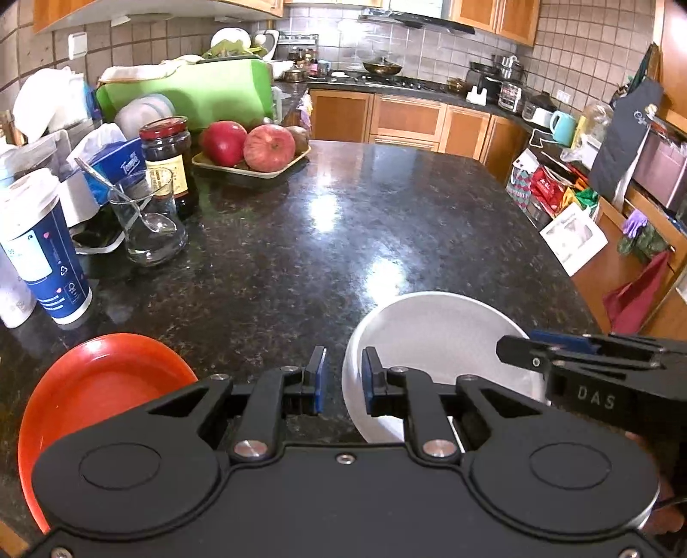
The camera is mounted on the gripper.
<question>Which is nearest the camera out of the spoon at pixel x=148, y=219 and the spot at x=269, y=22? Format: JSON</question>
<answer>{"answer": "spoon at pixel x=148, y=219"}</answer>
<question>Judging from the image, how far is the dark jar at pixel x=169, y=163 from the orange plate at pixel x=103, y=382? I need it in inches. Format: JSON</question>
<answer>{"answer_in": 10.4}</answer>
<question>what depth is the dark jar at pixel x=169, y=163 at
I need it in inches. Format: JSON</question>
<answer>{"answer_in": 13.1}</answer>
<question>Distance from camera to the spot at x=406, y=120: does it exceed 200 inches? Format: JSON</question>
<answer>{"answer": false}</answer>
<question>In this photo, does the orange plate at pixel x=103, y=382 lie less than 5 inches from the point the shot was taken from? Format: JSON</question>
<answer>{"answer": false}</answer>
